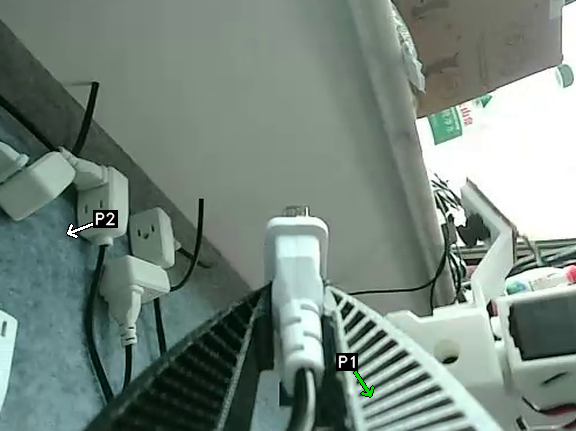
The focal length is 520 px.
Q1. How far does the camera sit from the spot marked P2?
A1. 349 mm.

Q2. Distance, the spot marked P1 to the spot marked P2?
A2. 301 mm.

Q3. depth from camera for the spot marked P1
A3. 93 mm.

